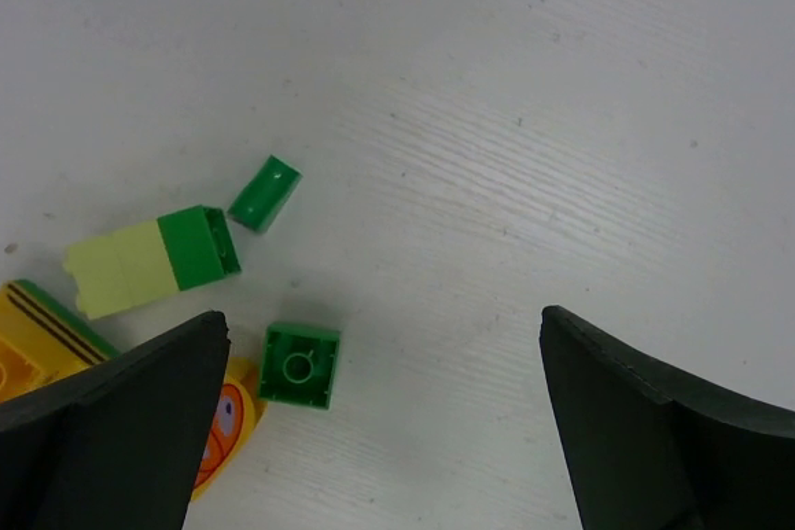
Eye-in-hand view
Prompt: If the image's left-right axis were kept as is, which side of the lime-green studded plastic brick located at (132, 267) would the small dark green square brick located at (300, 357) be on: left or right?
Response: right

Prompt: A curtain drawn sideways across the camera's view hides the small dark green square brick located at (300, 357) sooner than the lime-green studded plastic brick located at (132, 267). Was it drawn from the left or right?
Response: right

